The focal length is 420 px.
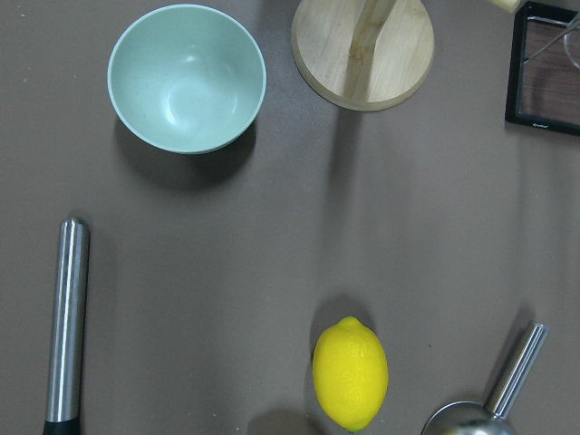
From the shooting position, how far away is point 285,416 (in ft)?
1.261

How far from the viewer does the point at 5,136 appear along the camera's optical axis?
15.54 inches

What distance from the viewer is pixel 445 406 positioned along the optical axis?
0.397 metres

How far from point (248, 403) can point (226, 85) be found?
30.2 centimetres

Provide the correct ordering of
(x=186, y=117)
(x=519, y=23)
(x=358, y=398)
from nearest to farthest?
1. (x=358, y=398)
2. (x=186, y=117)
3. (x=519, y=23)

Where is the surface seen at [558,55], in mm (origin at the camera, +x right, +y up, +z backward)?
(288, 173, -449)

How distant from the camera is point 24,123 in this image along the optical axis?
39.8 centimetres

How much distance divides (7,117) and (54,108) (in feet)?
0.144

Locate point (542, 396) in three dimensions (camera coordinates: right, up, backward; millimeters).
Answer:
(245, -176, -406)

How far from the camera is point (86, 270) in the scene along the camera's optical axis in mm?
378

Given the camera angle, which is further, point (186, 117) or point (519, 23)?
point (519, 23)

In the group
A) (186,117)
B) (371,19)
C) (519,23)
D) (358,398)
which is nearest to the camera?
(358,398)

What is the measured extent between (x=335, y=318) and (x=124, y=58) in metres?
0.303

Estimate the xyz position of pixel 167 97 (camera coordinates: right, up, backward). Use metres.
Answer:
(-0.120, 0.115, -0.405)

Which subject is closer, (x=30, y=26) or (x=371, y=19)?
(x=371, y=19)

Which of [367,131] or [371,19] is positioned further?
[367,131]

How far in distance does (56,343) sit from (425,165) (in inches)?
14.92

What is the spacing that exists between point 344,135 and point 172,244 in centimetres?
20.0

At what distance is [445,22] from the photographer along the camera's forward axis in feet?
1.473

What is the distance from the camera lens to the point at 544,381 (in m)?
0.408

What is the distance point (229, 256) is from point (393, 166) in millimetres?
186

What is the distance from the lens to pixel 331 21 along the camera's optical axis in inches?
16.77

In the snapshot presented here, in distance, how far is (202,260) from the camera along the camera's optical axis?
0.395 m
